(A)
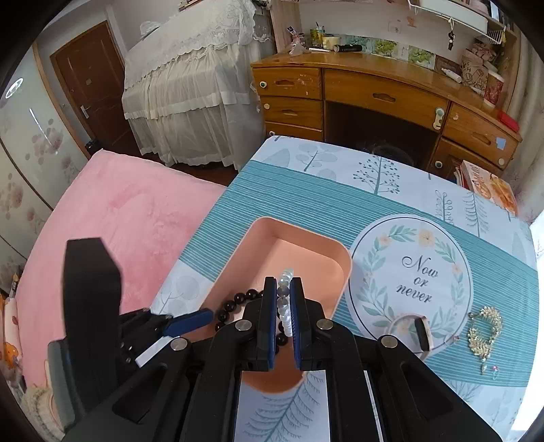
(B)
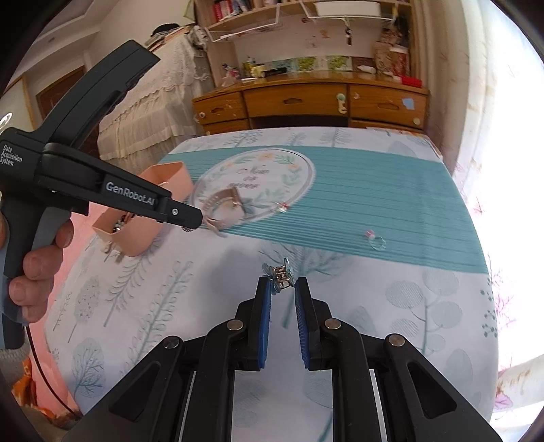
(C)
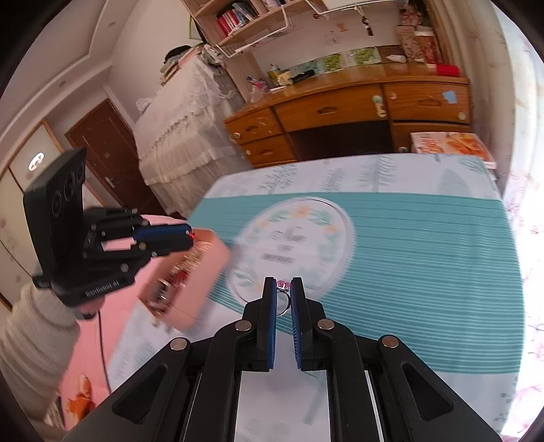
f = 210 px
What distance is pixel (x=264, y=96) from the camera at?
107.5 cm
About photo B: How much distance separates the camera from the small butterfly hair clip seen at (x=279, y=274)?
13.8 cm
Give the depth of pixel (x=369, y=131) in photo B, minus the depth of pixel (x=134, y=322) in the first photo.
21.3 cm
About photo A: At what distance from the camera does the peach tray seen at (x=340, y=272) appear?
25.4 cm
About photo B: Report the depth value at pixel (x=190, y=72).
91.7 cm
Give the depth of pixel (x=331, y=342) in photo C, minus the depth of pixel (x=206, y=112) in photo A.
-93.0 cm
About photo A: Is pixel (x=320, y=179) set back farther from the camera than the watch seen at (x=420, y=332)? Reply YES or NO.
YES
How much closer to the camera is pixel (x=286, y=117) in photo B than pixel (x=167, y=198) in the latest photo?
81.4 cm
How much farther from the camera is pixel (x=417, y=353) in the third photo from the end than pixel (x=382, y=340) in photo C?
11.6 cm
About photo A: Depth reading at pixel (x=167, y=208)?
55.7 cm
